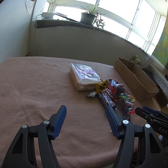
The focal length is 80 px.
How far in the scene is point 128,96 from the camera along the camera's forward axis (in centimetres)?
25.2

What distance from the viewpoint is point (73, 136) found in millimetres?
136

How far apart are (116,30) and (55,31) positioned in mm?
1313

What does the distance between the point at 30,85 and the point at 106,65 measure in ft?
1.219

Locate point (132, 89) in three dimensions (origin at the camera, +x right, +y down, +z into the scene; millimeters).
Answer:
(209, 24, 297)

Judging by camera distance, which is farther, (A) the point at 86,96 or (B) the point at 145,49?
(B) the point at 145,49

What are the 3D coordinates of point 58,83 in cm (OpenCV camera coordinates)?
(-8.0, -0.1, 23.7)

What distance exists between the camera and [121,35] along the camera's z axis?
4.369 feet

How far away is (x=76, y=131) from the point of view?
14.6 centimetres

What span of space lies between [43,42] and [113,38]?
0.675m

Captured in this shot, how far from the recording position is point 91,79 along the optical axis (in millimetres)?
230

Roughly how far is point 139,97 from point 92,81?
20.9 centimetres

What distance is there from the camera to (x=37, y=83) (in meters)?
0.214

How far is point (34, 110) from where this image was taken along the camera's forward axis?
0.497ft

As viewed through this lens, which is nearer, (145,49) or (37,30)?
(37,30)

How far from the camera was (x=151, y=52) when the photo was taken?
150.1 centimetres

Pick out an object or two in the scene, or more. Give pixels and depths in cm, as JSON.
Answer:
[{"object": "potted plant", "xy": [88, 19], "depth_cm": 53.2}]

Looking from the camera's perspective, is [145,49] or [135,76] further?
[145,49]
